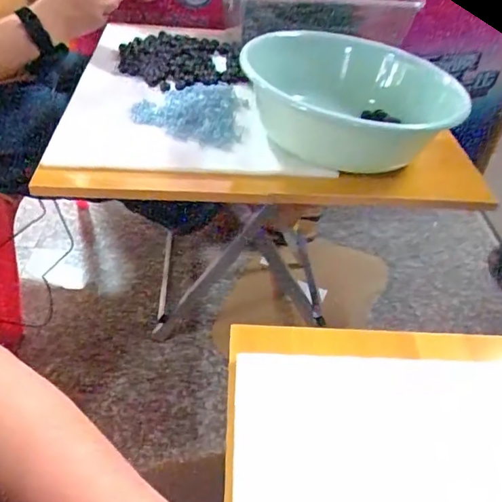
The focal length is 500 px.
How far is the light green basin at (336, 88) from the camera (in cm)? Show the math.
Edges: (240, 62), (470, 113)
Actual size ≈ 35.8 cm
Apparent size = √((470 − 240)² + (113 − 62)²) = 236 px
Distance = focal length × actual size / apparent size = 500 × 35.8 / 236 = 75.8 cm
